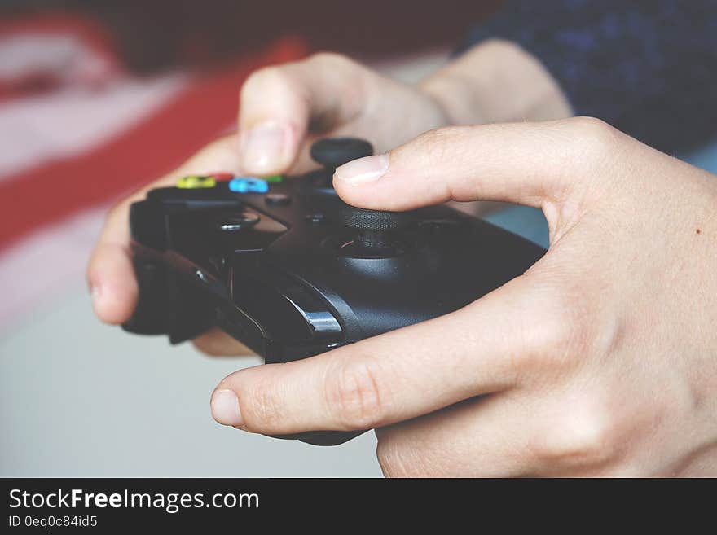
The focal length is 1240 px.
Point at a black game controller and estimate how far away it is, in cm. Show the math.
Position in the image: (305, 262)
Edge pixels: (136, 262), (534, 262)
Size in pixels = 534 - 136 = 398 px
Actual size ≈ 10.5 cm
Distance from the camera = focal length * actual size / size in pixels = 1240 * 10.5 / 398 = 32.7 cm
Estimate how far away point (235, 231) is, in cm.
34.3
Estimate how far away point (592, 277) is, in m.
0.29
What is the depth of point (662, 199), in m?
0.31
